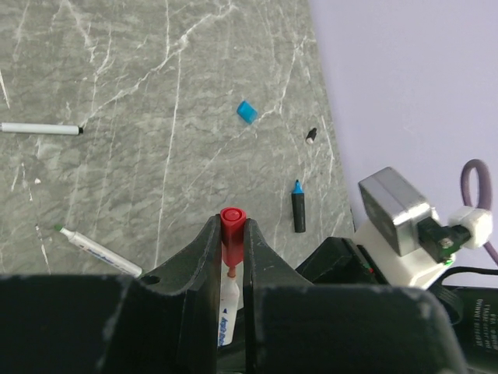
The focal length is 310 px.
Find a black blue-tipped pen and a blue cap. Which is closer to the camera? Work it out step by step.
Black blue-tipped pen: at (299, 212), depth ≈ 56.6 cm
Blue cap: at (247, 111), depth ≈ 50.5 cm
Compare the depths: 50.5 < 56.6
Closer: blue cap
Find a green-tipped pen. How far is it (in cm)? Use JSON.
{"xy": [97, 251], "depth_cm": 33.1}
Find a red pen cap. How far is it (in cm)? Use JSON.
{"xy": [232, 216], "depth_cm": 14.2}
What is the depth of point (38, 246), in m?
0.30
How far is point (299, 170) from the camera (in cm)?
60.1
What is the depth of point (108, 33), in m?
0.38
